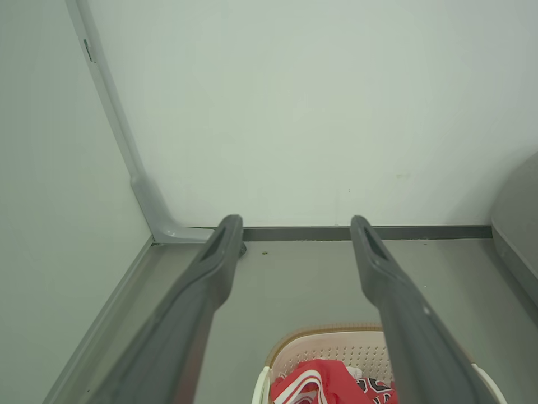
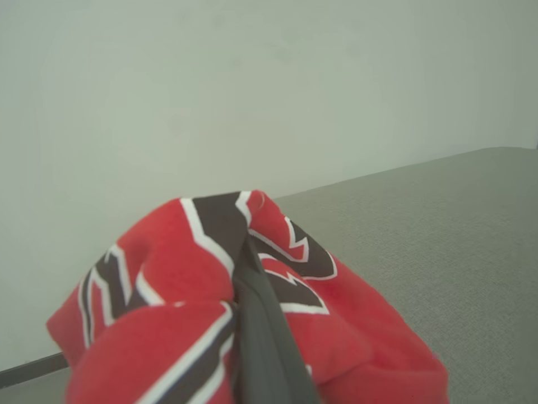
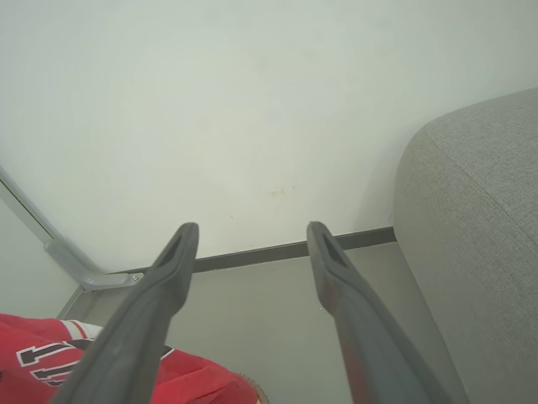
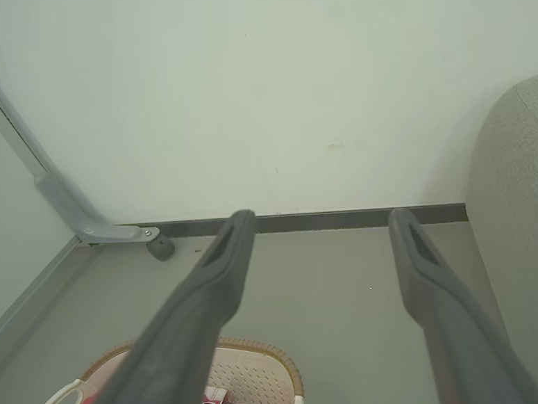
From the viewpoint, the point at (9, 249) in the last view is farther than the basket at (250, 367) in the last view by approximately 30cm.
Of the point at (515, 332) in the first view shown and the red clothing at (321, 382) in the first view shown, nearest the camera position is the red clothing at (321, 382) in the first view shown.
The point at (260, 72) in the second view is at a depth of 59cm.
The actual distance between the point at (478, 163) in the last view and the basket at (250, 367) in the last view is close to 44cm.
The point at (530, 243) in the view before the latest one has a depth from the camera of 22cm.
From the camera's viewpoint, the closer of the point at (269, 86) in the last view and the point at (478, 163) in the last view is the point at (478, 163) in the last view.
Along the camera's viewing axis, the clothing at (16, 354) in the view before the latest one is 17cm out.
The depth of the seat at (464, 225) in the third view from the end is 48cm.
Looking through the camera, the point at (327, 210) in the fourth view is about 72cm away.
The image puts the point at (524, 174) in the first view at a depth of 54cm.
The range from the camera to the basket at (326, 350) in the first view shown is 41cm.
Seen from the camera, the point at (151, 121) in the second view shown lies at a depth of 53cm.
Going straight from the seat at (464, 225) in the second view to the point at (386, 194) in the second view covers 15cm.
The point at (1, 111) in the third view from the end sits 41cm from the camera.
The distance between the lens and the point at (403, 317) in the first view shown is 6cm.
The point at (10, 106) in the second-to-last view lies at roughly 54cm from the camera.
